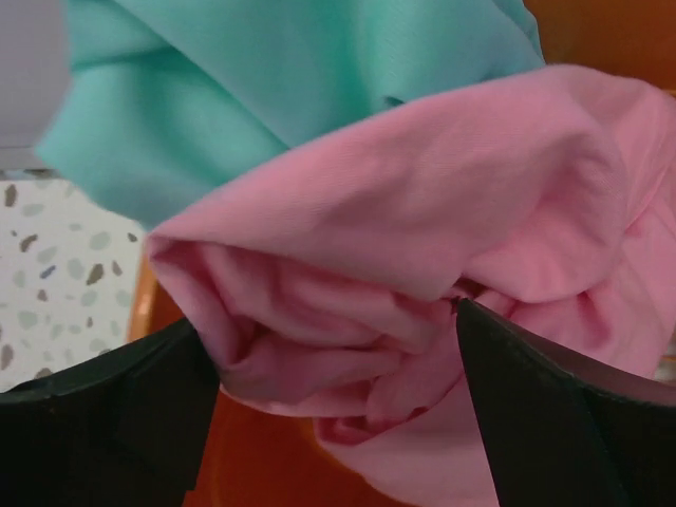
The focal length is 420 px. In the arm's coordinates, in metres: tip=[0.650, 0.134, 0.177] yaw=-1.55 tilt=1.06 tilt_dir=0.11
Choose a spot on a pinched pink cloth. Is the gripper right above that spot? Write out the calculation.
Pinched pink cloth: pixel (518, 194)
Where the gripper would land: (342, 309)
Gap right in the image: about 0.055 m
Gap up in the image: about 0.028 m
Image right, in the arm's axes = (cos(yaw), sin(yaw)) = (cos(-1.55), sin(-1.55)) = (0.021, -1.000)
Image up, in the arm's axes = (-sin(yaw), cos(yaw)) = (1.000, 0.021)
Move = gap right * image right + gap up * image up = 0.055 * (0.021, -1.000) + 0.028 * (1.000, 0.021) = (0.029, -0.054) m
Goal = tip + move = (0.650, 0.134) + (0.029, -0.054) = (0.679, 0.080) m
Length of the move = sqrt(0.029^2 + (-0.054)^2) = 0.061 m
Lined up (within 0.02 m)? 0.061 >= 0.02, so no
